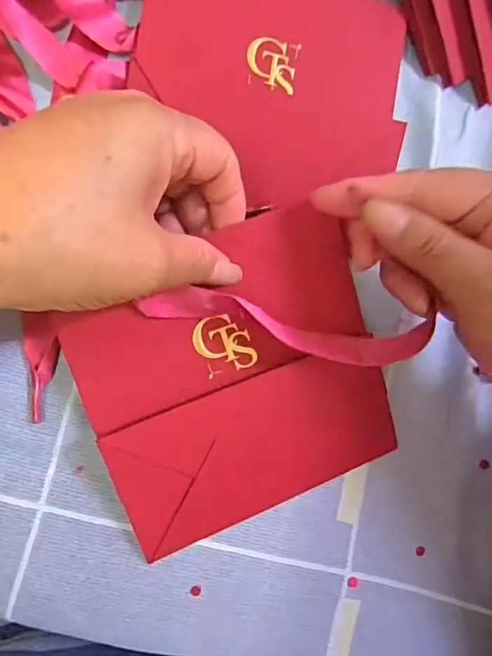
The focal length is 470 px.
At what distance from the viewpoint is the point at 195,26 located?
234mm

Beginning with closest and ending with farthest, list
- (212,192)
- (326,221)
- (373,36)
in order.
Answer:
1. (212,192)
2. (326,221)
3. (373,36)

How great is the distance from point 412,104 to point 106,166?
0.203 meters

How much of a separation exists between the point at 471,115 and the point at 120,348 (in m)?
0.242

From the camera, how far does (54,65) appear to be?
0.222 metres

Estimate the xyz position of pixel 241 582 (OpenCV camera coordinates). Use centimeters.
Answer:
(-0.2, 12.7, 23.2)

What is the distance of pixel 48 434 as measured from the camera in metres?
0.217

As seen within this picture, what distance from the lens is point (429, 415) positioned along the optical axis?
0.257 m

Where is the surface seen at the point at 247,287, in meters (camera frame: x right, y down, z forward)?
(0.000, -0.019, 0.220)

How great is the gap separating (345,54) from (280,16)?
1.53 inches

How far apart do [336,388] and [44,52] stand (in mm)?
214

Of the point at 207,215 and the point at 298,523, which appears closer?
the point at 207,215

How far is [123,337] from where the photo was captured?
209 millimetres

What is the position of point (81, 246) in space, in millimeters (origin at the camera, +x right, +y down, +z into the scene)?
(-49, -24, 138)

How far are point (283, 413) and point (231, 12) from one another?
206 millimetres

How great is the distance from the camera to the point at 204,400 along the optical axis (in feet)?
0.722

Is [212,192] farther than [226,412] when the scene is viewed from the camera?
No

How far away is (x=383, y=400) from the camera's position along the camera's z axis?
0.790 feet

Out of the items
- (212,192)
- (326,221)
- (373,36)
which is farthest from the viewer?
(373,36)

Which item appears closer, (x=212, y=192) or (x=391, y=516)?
(x=212, y=192)

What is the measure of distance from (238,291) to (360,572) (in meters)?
0.161

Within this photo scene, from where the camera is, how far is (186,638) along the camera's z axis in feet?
0.735

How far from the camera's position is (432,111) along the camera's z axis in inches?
10.45
